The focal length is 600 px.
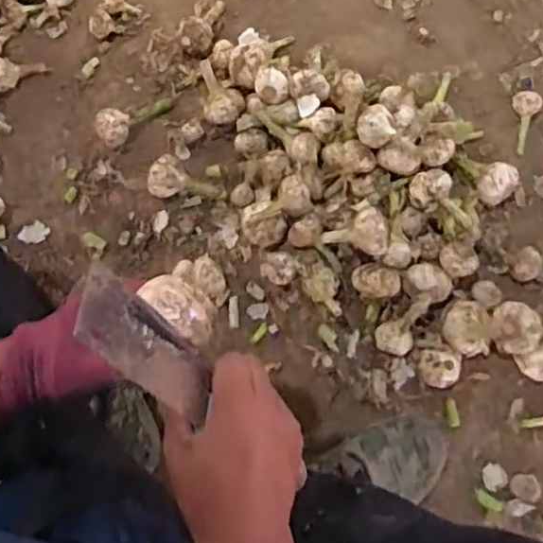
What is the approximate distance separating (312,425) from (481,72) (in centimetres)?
64.4

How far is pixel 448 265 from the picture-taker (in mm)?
862

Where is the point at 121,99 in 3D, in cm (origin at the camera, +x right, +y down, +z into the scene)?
(-26.8, -30.6, 102.7)

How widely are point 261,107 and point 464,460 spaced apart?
1.890 ft

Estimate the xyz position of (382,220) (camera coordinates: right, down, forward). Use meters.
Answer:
(0.153, -0.076, 0.846)

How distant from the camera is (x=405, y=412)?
877mm

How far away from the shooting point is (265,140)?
95.4 centimetres

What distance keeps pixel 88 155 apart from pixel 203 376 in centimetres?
67.1

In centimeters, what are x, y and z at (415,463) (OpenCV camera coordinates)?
(17.8, 22.4, 83.8)

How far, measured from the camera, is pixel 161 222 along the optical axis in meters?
0.968

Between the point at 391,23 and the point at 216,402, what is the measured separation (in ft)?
2.775

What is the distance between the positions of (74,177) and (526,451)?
0.776 meters

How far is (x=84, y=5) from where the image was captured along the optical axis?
107.7 centimetres

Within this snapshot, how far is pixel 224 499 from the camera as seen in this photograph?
41.9cm

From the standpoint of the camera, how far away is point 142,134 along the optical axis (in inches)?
39.97

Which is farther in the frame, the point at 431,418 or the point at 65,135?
the point at 65,135

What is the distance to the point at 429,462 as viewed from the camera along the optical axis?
839 mm

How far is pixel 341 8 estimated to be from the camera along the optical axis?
1043 mm

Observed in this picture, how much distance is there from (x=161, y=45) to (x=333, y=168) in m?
0.410

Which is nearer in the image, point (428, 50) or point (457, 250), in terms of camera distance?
point (457, 250)

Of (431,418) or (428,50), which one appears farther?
(428,50)
